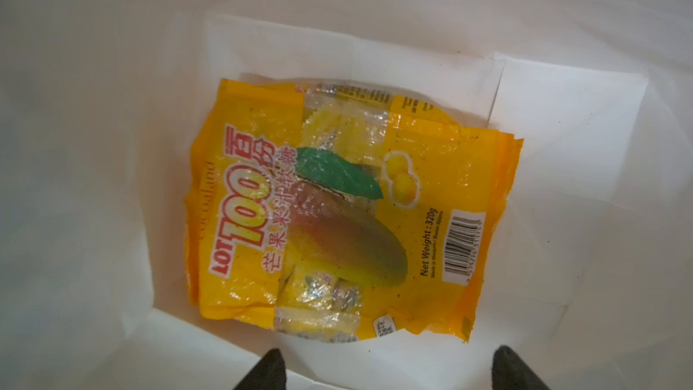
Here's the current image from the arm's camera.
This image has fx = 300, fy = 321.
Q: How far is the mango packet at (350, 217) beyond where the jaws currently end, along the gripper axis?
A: 82mm
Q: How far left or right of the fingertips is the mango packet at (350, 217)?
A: 20mm left
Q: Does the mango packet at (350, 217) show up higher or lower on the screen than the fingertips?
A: higher
